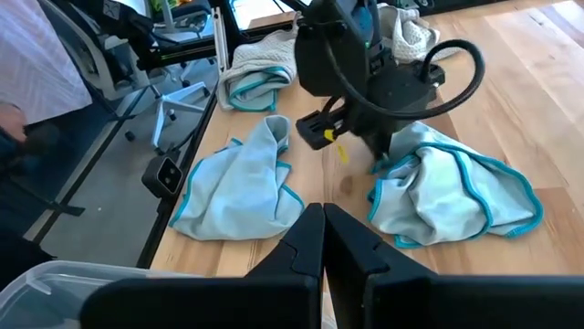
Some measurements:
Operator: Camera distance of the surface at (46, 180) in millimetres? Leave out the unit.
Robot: 1858
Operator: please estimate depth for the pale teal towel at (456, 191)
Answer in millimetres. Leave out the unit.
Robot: 308
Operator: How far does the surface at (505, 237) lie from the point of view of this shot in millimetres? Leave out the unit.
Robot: 302
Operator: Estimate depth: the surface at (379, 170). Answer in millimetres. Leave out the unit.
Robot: 389
